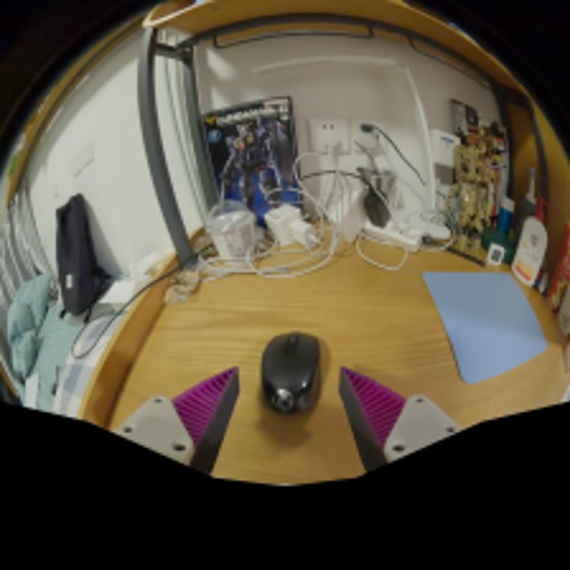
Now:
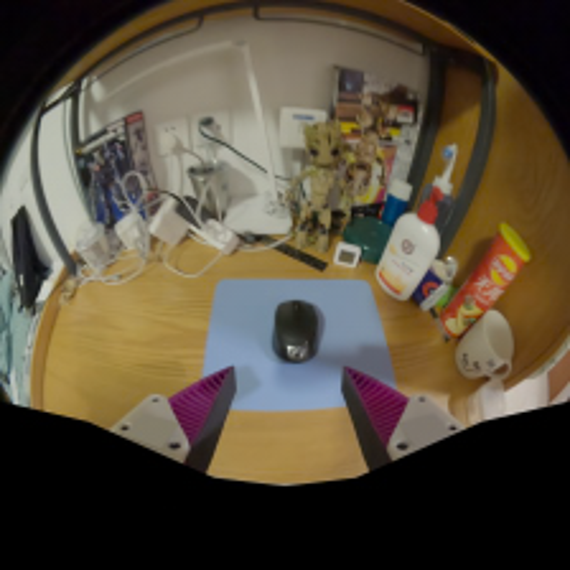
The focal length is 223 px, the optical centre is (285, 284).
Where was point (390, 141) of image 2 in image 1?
[496, 165]
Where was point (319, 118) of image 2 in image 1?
[456, 142]
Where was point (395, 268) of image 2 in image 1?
[527, 259]
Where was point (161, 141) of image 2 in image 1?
[318, 136]
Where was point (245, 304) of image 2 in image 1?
[455, 291]
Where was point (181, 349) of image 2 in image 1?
[423, 336]
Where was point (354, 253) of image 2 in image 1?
[501, 251]
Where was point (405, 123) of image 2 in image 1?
[502, 151]
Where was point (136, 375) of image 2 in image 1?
[373, 377]
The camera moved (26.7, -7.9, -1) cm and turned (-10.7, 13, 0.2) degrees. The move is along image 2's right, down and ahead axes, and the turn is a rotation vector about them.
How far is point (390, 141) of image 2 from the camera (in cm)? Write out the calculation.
In image 1: (496, 165)
Lens distortion: too large to triangulate
Depth ~ 34.6 cm
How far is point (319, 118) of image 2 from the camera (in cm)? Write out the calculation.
In image 1: (456, 142)
Lens distortion: too large to triangulate
Depth ~ 33.6 cm
